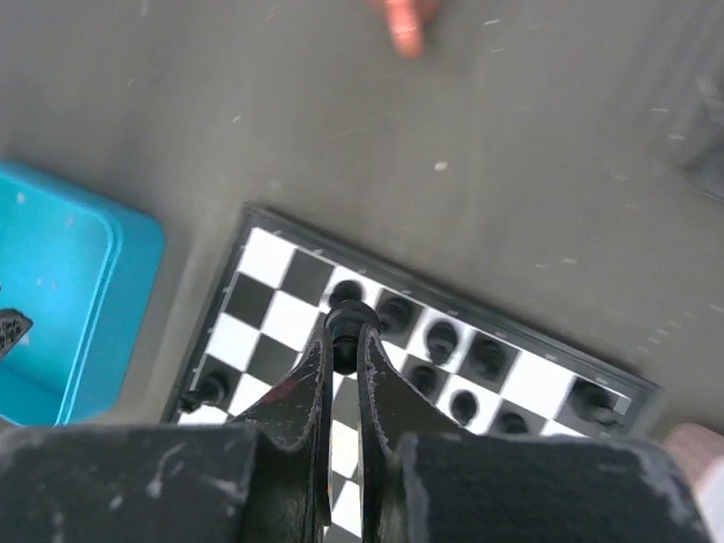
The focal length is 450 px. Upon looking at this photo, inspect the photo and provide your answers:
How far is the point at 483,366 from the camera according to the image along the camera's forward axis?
1.020 ft

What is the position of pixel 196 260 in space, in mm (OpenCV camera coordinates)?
(-138, -9, 376)

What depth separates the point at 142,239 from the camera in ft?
1.17

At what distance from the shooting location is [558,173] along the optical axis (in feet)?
1.04

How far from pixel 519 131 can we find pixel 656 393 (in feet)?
0.65

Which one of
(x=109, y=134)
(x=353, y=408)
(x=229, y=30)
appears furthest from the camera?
(x=109, y=134)

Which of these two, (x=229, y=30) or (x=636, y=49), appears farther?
(x=229, y=30)

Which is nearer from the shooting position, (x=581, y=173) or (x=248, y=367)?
(x=581, y=173)

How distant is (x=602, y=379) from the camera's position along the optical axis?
0.30m

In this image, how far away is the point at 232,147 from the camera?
1.200 ft

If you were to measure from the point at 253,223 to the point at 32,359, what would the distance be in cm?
26.1

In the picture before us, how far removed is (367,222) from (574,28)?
0.644 ft

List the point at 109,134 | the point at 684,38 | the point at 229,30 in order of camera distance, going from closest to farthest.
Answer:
the point at 684,38, the point at 229,30, the point at 109,134

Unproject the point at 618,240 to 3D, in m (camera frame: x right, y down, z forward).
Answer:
(0.177, -0.021, 0.310)

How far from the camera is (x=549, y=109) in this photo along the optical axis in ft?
1.04

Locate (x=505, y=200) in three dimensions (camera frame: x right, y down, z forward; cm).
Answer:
(10.3, -5.1, 32.5)

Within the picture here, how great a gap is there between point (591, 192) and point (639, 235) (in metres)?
0.04

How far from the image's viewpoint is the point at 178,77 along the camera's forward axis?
373 mm

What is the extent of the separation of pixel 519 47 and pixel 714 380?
264 millimetres

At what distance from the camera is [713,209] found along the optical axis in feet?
0.98

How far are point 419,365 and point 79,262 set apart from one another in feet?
1.02

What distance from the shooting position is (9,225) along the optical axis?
411mm

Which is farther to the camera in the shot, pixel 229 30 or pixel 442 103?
pixel 229 30
